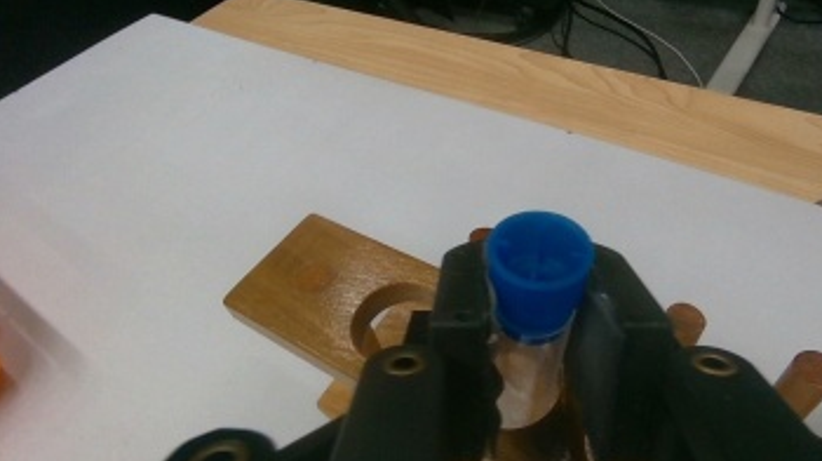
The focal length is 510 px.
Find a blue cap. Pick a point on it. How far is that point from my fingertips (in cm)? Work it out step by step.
Where the fingertips would meet: at (518, 288), depth ~ 11.2 cm
Blue cap: at (538, 245), depth ~ 8.3 cm
Forward = object depth - fingertip depth = 8.3 - 11.2 = -2.9 cm
Right of the fingertips ~ 0.1 cm
Down from the fingertips ~ -0.9 cm
Straight-line distance = sqrt(forward**2 + right**2 + down**2) = sqrt((-2.9)**2 + 0.1**2 + (-0.9)**2) = 3.0 cm
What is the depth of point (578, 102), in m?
0.337
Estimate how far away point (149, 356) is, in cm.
22.5
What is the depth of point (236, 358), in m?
0.220
